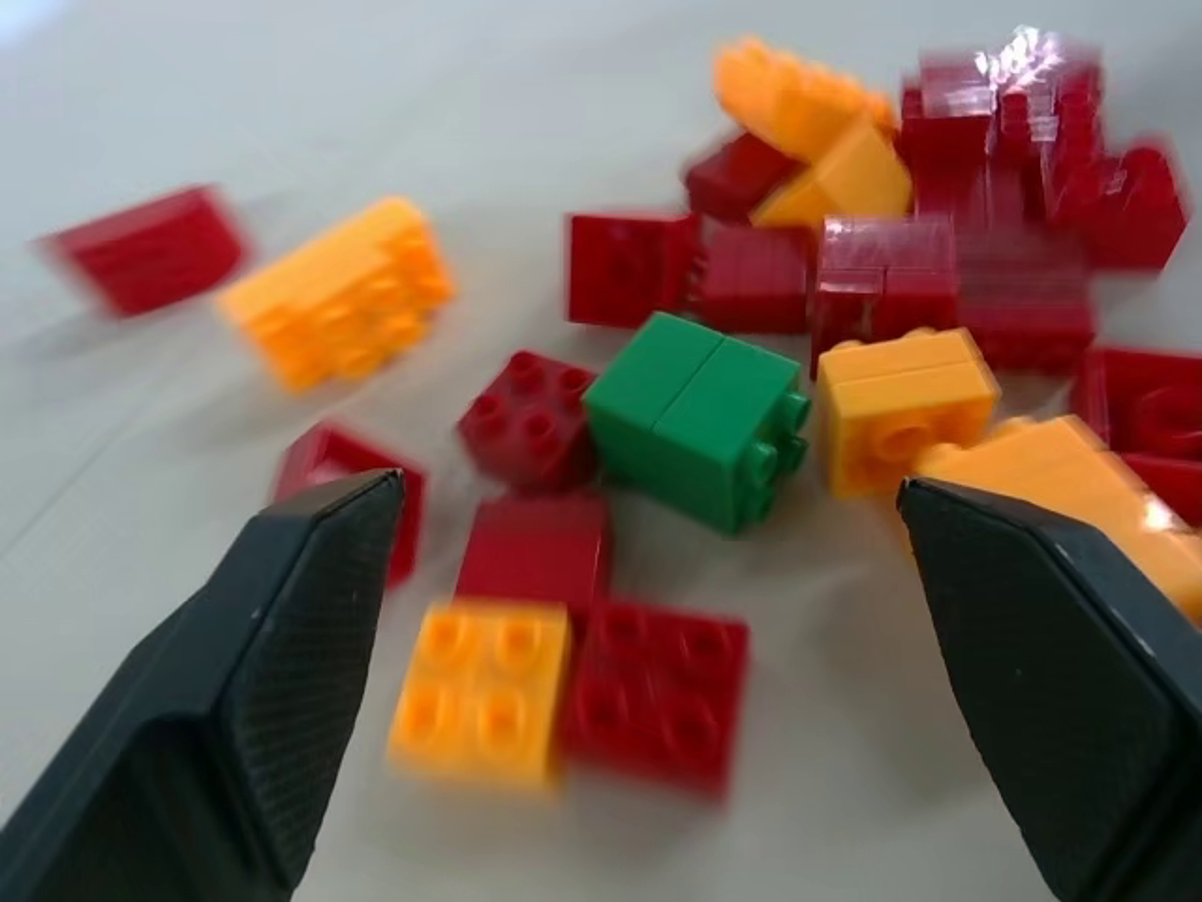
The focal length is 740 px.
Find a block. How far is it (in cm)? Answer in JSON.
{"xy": [523, 431], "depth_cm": 17.2}
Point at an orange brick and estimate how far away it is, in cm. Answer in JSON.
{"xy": [1054, 465], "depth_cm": 13.1}
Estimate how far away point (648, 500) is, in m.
0.179
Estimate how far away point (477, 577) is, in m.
0.155
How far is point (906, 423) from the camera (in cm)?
14.7
